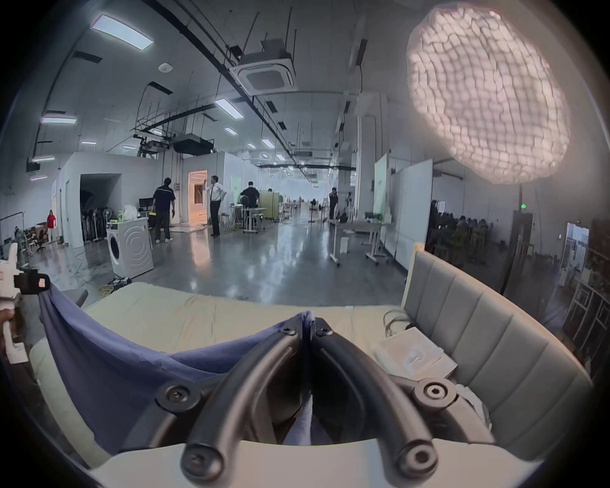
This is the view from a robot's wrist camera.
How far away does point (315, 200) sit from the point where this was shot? 263.5 in
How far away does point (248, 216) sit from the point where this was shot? 234.2 in
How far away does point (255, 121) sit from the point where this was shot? 228.1 in
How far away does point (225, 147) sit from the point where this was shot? 260.3 in
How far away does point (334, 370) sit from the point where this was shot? 2.5 in
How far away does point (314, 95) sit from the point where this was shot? 193.9 in
